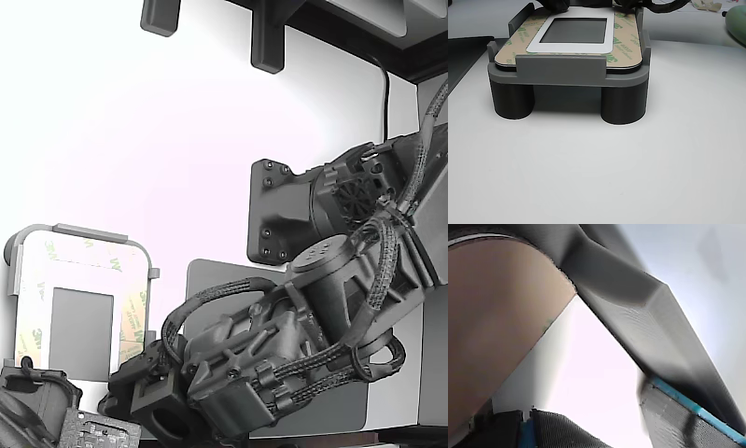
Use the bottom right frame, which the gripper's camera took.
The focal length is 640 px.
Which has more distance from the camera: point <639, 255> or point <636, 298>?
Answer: point <639, 255>
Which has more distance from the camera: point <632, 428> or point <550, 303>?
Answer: point <632, 428>
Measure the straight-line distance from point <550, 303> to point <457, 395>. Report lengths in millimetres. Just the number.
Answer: 25
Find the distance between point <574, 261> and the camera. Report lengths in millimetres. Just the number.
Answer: 127
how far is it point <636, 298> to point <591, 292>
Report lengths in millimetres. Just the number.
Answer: 10
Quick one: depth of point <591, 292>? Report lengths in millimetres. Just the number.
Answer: 124
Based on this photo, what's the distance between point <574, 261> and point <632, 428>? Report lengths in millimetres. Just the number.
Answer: 60
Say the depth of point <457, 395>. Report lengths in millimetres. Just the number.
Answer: 116
